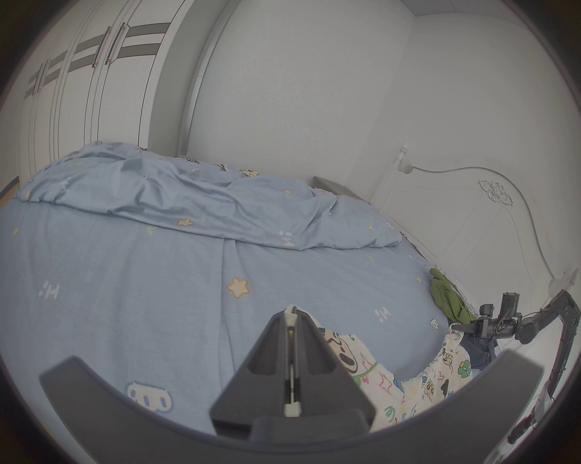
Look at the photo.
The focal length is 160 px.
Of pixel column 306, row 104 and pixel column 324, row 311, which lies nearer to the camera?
Pixel column 324, row 311

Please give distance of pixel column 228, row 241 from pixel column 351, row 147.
155.0 cm

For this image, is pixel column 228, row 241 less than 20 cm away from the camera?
No

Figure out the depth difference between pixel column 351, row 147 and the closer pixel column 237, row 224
103.8 cm

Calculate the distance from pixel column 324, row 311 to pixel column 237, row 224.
25.3 cm

